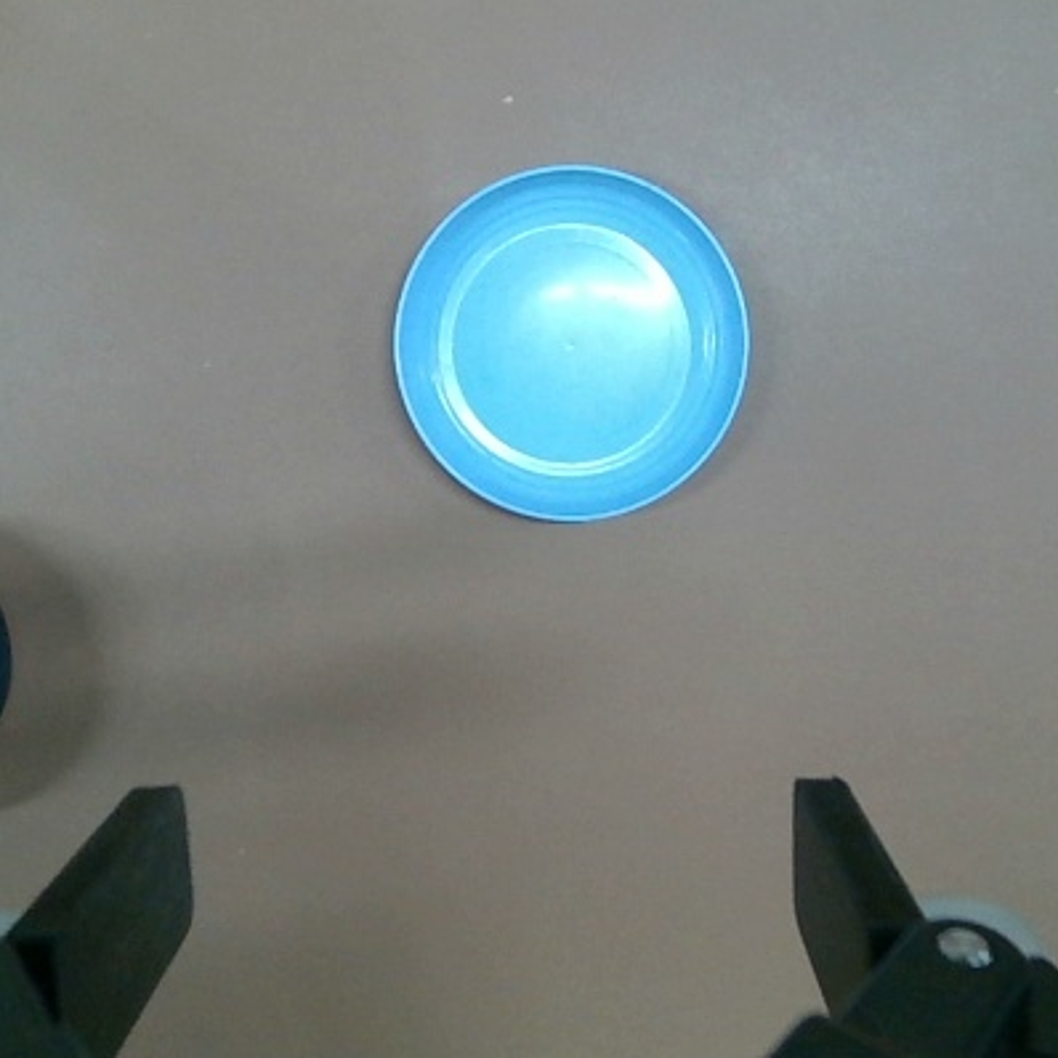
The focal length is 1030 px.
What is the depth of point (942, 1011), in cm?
9.4
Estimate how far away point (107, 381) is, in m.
0.60
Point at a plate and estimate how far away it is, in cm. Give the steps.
Location: (572, 315)
Edges: (394, 344), (748, 344)
Size in pixels = 748 - 394 = 354 px
Real size ~ 19.8 cm
Distance from the camera = focal length * real size / size in pixels = 1030 * 19.8 / 354 = 57.6 cm
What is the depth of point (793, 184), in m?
0.59
